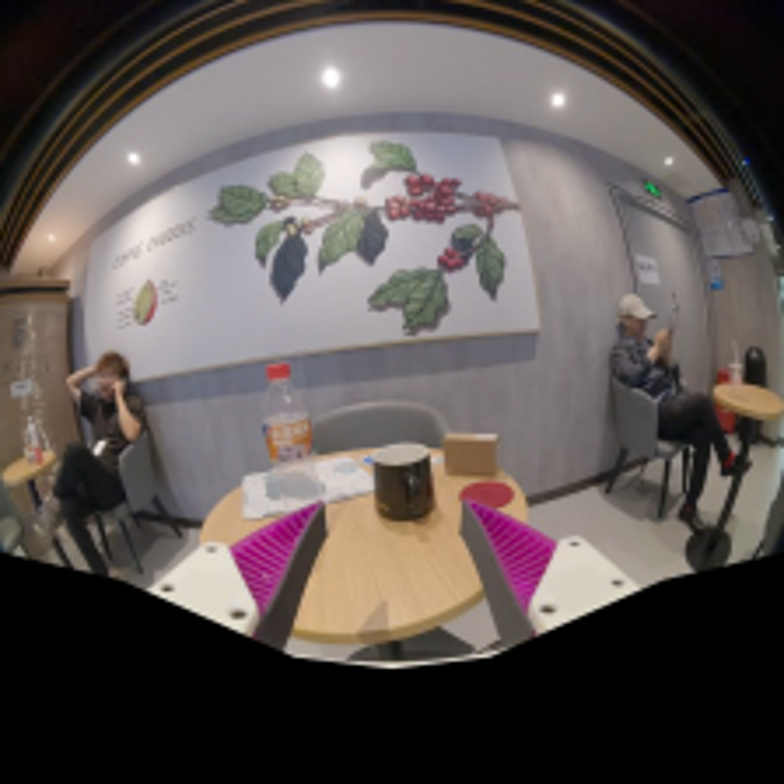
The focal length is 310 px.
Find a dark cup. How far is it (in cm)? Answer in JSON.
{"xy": [400, 484], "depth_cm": 41.8}
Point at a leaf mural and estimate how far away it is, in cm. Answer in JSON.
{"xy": [351, 239], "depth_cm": 133.4}
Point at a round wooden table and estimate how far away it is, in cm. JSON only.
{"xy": [386, 579], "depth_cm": 30.4}
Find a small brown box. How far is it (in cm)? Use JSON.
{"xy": [470, 453], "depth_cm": 54.9}
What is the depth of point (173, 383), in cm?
142.6
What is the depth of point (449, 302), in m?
1.410
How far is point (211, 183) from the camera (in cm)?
120.6
